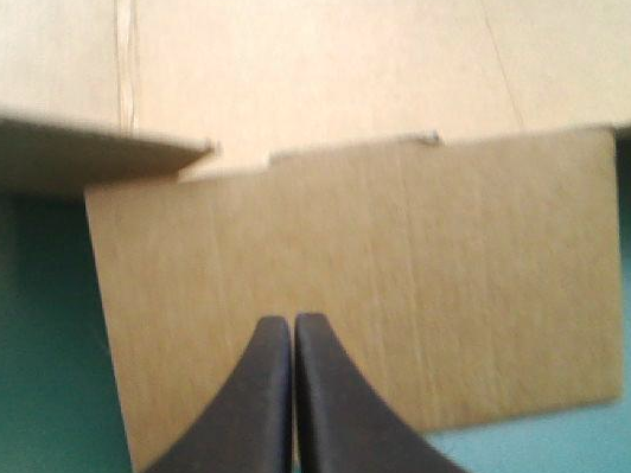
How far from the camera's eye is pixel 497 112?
26.0cm

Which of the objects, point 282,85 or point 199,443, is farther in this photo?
point 282,85

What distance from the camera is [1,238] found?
228 millimetres

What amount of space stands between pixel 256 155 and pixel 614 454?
6.78 inches

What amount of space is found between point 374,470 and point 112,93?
0.227 m

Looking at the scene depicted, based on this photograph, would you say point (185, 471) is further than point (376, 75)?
No

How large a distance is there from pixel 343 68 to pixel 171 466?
8.72 inches

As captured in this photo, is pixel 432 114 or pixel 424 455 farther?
pixel 432 114

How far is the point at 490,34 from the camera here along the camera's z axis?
0.273m

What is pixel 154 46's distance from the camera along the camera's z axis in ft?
0.859

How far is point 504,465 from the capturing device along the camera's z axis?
212 millimetres

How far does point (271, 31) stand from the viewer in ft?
0.877

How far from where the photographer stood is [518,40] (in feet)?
0.896

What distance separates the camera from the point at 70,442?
0.678 ft

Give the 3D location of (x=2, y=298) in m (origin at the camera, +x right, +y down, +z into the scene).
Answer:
(-0.119, 0.023, 0.221)

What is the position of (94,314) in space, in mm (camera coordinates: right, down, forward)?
(-84, 30, 221)

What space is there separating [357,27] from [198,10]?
2.95 inches

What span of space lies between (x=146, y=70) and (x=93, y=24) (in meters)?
0.037

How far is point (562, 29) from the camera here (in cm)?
27.7

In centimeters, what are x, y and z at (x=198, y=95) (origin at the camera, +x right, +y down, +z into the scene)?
(-5.2, -6.3, 25.5)

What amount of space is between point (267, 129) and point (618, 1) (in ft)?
0.592
